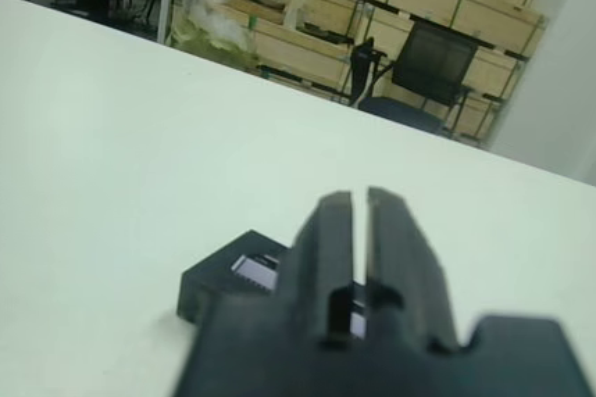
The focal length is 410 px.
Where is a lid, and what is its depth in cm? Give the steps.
Location: (236, 279)
Opposite edges: (177, 312), (283, 246)
Size in pixels = √((283 - 177)² + (312 - 246)²) = 125 px
Actual size ≈ 5.8 cm
Depth = focal length · actual size / size in pixels = 410 · 5.8 / 125 = 19.0 cm
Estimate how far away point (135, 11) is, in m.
3.31
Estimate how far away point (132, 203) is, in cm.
25.2
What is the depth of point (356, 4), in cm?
256.7
